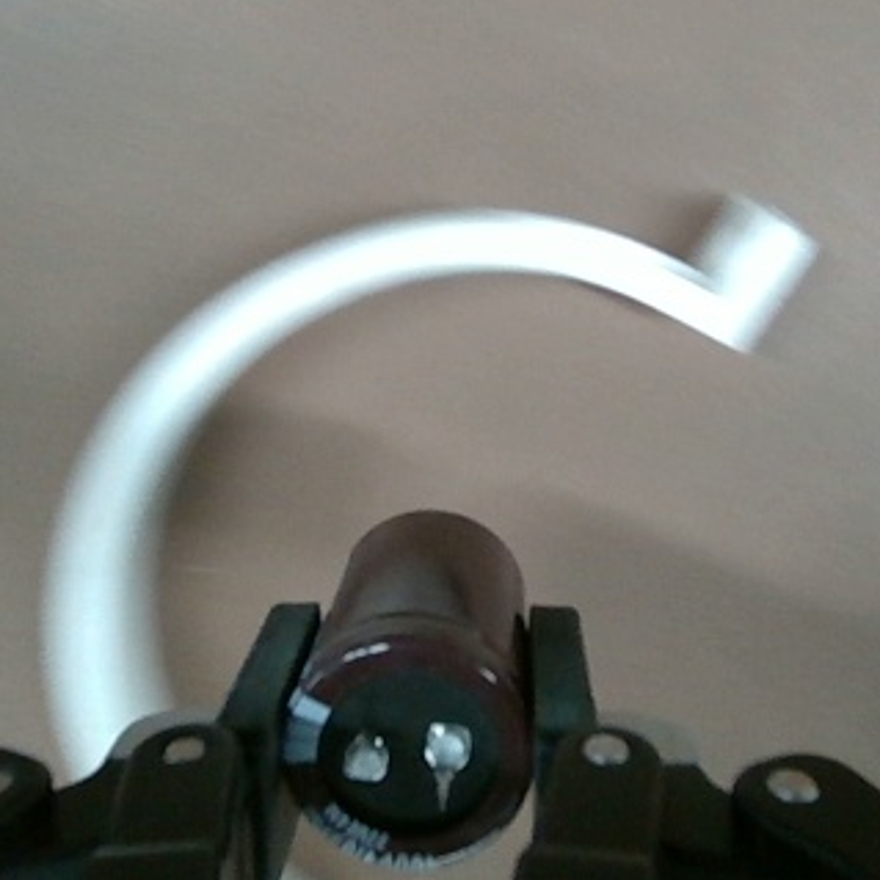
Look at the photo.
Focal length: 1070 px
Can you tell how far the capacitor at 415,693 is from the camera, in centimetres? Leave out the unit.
12.6

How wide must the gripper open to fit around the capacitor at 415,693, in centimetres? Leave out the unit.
2.7

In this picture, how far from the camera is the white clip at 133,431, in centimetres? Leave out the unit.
20.3

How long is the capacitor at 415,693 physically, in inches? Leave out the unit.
2.0

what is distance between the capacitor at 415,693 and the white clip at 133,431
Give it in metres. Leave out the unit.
0.099

